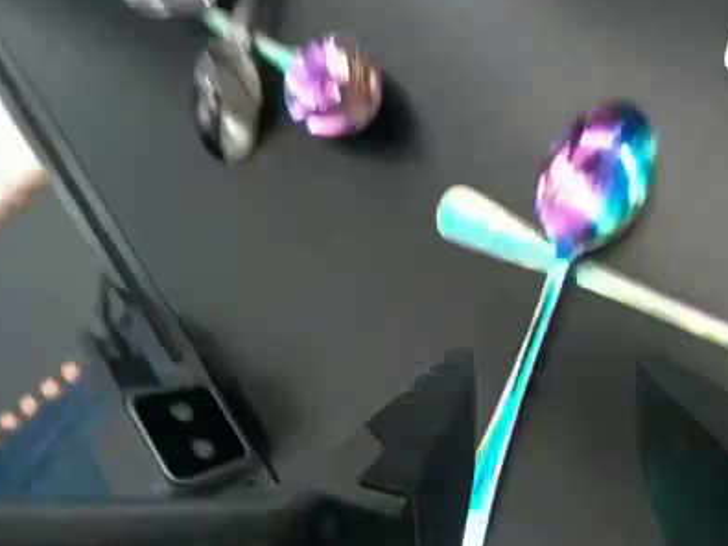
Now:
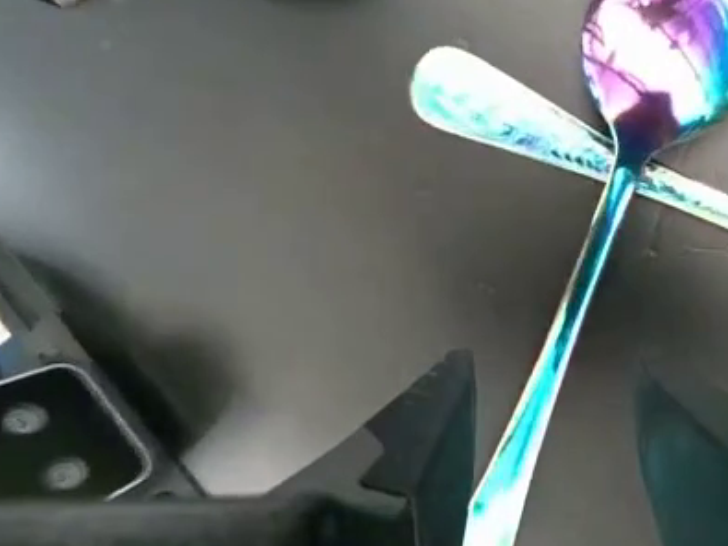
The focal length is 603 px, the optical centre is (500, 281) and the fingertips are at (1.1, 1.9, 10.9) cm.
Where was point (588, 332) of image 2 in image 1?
[539, 369]
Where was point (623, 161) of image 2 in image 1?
[557, 259]
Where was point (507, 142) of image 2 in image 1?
[491, 249]
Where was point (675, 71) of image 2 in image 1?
[594, 202]
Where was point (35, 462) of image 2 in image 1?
[187, 438]
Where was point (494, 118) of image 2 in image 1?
[484, 232]
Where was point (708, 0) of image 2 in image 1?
[614, 164]
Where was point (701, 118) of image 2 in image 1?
[608, 232]
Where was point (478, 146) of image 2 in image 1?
[473, 253]
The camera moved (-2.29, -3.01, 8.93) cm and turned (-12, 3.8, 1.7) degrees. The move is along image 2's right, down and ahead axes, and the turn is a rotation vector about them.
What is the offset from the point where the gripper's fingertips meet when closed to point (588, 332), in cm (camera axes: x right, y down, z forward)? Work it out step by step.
Match in image 1: (539, 369)
Lens distortion: small
Corrected for the turn = (539, 369) rotated by (12, -3.8, -1.7) degrees = (499, 241)
Disparity in y = 241 - 332 = -91 px
Pixels from centre = 241 - 281 = -40 px
Depth = (focal length × move down - pixels from centre × move ahead) / disparity = (603 × (-3.01) - (-40) × 8.93) / (-91) = (-1815.03 - (-357.2)) / (-91) = -1457.83 / (-91) = 16.0 cm
Right of the camera = (x - centre x) × depth / focal length = (588 - 500) × 16.0 / 603 = 2.3 cm
Down from the camera = (y - centre y) × depth / focal length = (332 - 281) × 16.0 / 603 = 1.4 cm
From the fingertips = (right, down, depth) - fingertips = (2.3, 1.4, 16.0) - (1.1, 1.9, 10.9) = (1.2, -0.5, 5.1) cm
Between the fingers? no
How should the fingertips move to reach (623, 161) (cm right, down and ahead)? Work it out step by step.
Match in image 1: (557, 259)
Lens distortion: small
Corrected for the turn = (557, 259) rotated by (12, -3.8, -1.7) degrees = (515, 129)
Disparity in x = 515 - 623 = -108 px
Pixels from centre = 515 - 500 = 15 px
Depth = (focal length × move right - pixels from centre × move ahead) / disparity = (603 × (-2.29) - 15 × 8.93) / (-108) = (-1380.87 - 133.95) / (-108) = -1514.82 / (-108) = 14.0 cm
Right of the camera = (x - centre x) × depth / focal length = (623 - 500) × 14.0 / 603 = 2.9 cm
Down from the camera = (y - centre y) × depth / focal length = (161 - 281) × 14.0 / 603 = -2.8 cm
From the fingertips = (right, down, depth) - fingertips = (2.9, -2.8, 14.0) - (1.1, 1.9, 10.9) = (1.8, -4.7, 3.1) cm
Between the fingers? no
